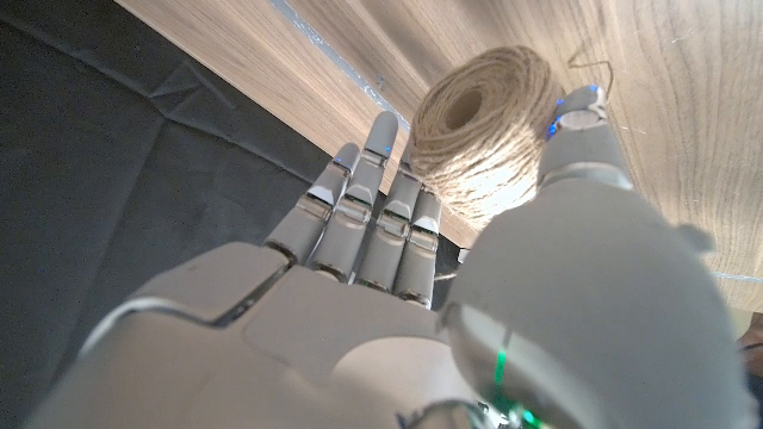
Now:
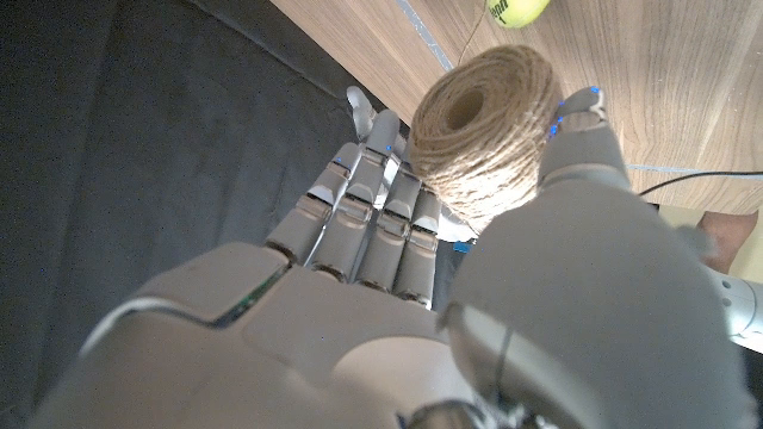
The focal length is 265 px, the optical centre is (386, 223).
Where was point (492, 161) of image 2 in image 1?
moved
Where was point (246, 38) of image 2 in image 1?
[267, 161]
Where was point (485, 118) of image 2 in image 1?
moved
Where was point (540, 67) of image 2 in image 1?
moved
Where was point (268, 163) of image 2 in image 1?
hidden
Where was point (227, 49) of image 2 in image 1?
[248, 172]
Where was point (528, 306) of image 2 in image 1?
on the gripper
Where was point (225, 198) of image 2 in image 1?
hidden
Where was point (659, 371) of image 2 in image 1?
on the gripper
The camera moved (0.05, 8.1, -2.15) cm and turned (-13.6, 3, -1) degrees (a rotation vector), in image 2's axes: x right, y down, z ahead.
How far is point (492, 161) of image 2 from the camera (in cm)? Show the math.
Match in image 1: it moved, so can't triangulate
Depth by eye ~ 10.1 cm
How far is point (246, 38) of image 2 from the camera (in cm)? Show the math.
Match in image 1: (267, 161)
Lens distortion: small, but non-square pixels can throw off triangulation
Depth by eye ~ 49.7 cm
